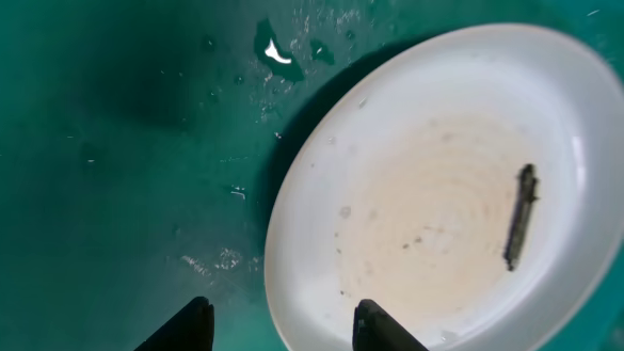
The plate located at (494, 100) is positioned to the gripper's right.
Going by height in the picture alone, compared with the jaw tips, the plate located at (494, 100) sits higher.
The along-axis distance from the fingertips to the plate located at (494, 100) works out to 0.094m.
